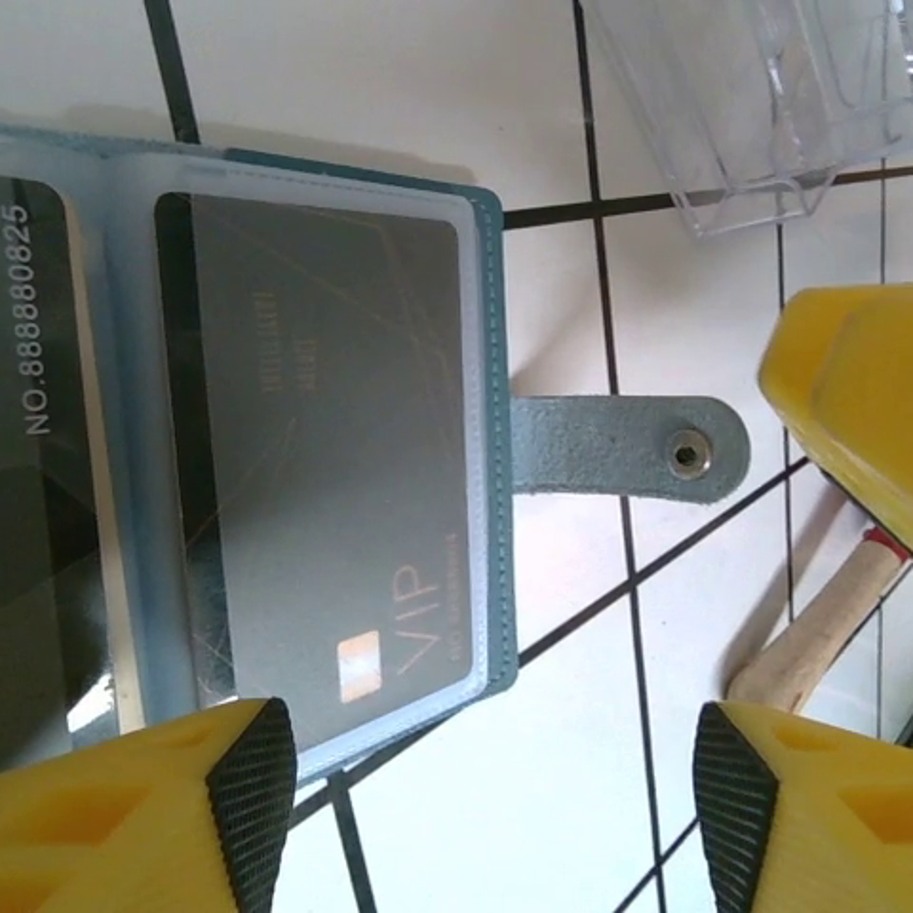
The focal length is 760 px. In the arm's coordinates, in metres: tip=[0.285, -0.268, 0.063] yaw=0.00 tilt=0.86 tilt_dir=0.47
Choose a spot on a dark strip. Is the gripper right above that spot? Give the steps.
Dark strip: pixel (168, 48)
Where the gripper would land: (306, 649)
Error right in the picture ~ -0.015 m
Error up in the picture ~ 0.092 m
Picture right, in the arm's axes = (cos(yaw), sin(yaw)) = (cos(0.00), sin(0.00)) = (1.000, 0.000)
Picture up, in the arm's axes = (-sin(yaw), cos(yaw)) = (0.000, 1.000)
Move = error right * picture right + error up * picture up = -0.015 * (1.000, 0.000) + 0.092 * (0.000, 1.000) = (-0.015, 0.092) m
Goal = tip + move = (0.285, -0.268) + (-0.015, 0.092) = (0.270, -0.176) m
Length of the move = sqrt((-0.015)**2 + 0.092**2) = 0.093 m
Lined up (within 0.02 m)? 0.093 >= 0.02, so no
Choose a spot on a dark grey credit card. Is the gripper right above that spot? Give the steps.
Dark grey credit card: pixel (316, 318)
Where the gripper would land: (306, 649)
Error right in the picture ~ 0.001 m
Error up in the picture ~ 0.053 m
Picture right, in the arm's axes = (cos(yaw), sin(yaw)) = (cos(0.00), sin(0.00)) = (1.000, 0.000)
Picture up, in the arm's axes = (-sin(yaw), cos(yaw)) = (0.000, 1.000)
Move = error right * picture right + error up * picture up = 0.001 * (1.000, 0.000) + 0.053 * (0.000, 1.000) = (0.001, 0.053) m
Goal = tip + move = (0.285, -0.268) + (0.001, 0.053) = (0.286, -0.215) m
Length of the move = sqrt(0.001**2 + 0.053**2) = 0.053 m
Lined up (within 0.02 m)? 0.053 >= 0.02, so no
